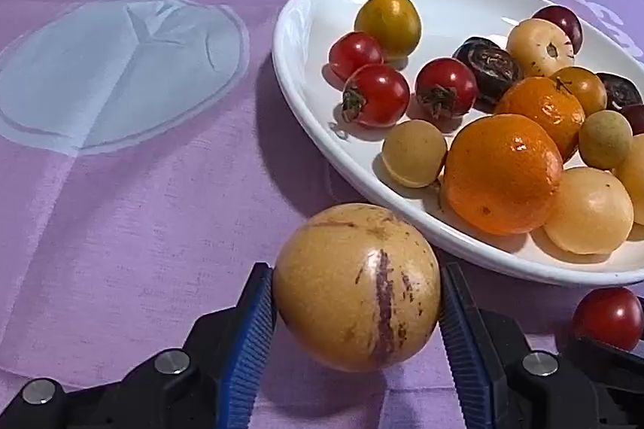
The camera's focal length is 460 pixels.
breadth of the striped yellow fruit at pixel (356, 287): 4.1 centimetres
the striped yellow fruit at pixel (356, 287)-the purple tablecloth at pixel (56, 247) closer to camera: the striped yellow fruit
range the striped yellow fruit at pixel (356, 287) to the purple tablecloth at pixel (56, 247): 12.9 centimetres
